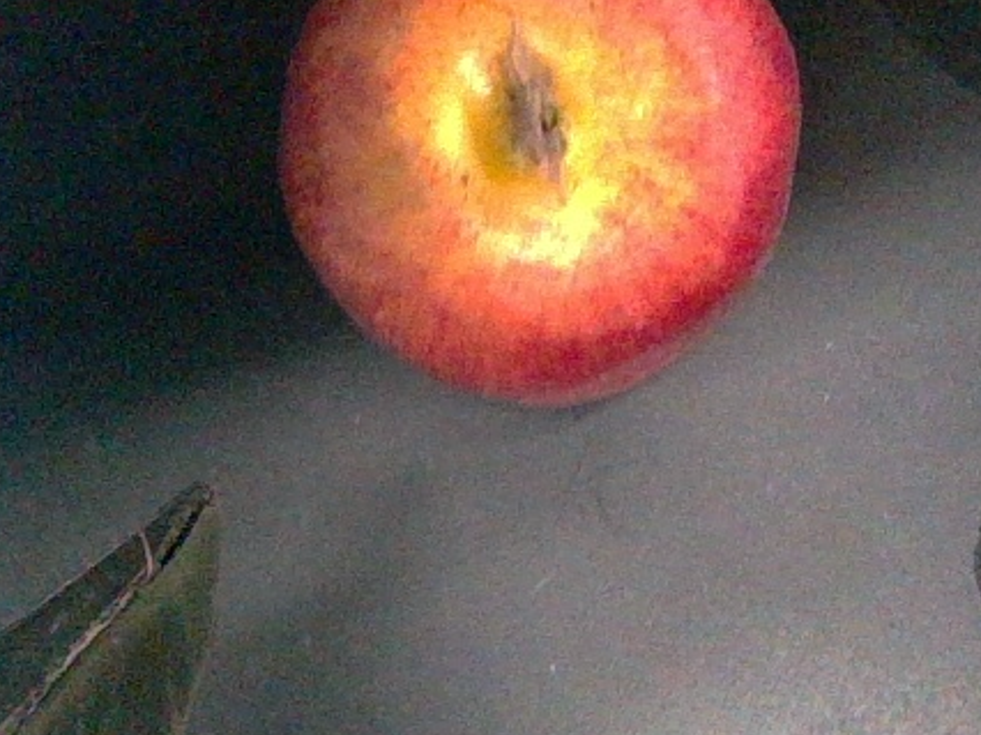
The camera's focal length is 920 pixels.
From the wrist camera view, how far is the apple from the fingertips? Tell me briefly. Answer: Something like 4.8 cm.
